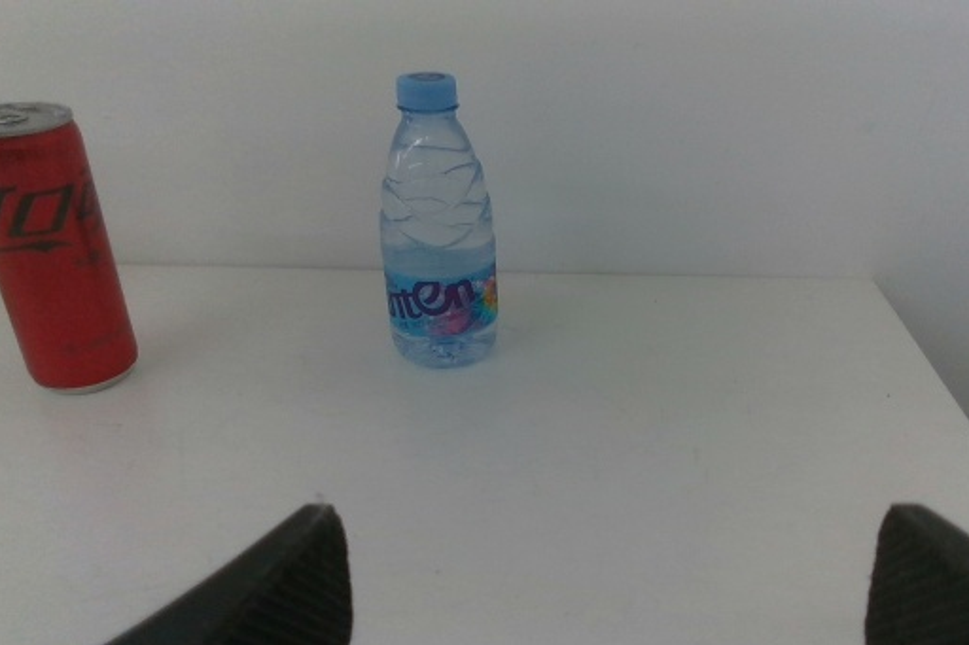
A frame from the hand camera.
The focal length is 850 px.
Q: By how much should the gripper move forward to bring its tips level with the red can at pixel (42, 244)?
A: About 32.9 cm.
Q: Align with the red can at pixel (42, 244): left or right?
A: Left.
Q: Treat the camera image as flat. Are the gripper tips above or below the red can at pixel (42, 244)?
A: Below.
